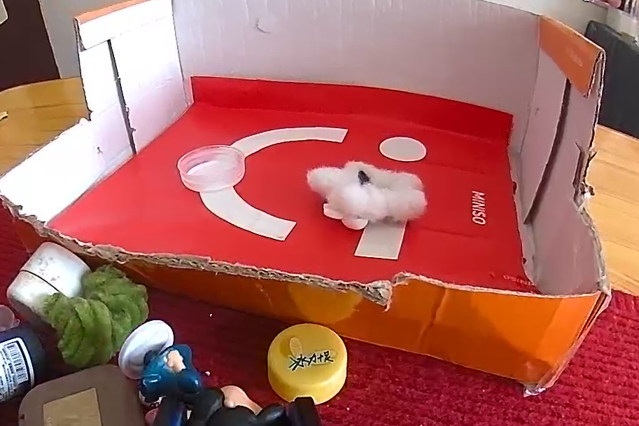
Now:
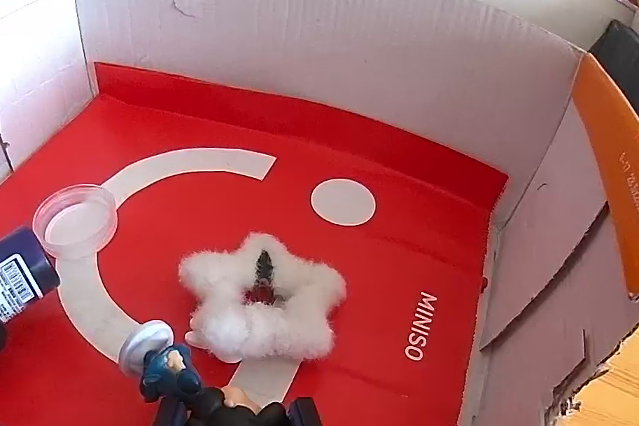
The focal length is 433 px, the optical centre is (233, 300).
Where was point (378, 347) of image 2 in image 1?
[454, 218]
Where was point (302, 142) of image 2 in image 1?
[363, 117]
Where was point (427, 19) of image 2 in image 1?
[436, 15]
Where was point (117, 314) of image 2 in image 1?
[261, 214]
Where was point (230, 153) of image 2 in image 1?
[312, 130]
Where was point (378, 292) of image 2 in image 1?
[443, 191]
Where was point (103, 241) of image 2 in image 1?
[236, 179]
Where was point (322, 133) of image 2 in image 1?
[377, 109]
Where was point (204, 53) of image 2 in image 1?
[282, 60]
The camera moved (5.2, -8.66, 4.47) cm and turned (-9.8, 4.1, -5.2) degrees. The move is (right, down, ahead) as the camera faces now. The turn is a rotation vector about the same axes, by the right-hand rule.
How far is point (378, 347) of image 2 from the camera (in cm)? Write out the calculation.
Match in image 1: (454, 218)
Lens distortion: too large to triangulate
Depth ≈ 15.9 cm
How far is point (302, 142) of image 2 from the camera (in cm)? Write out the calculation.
Match in image 1: (363, 117)
Lens distortion: too large to triangulate
Depth ≈ 22.3 cm
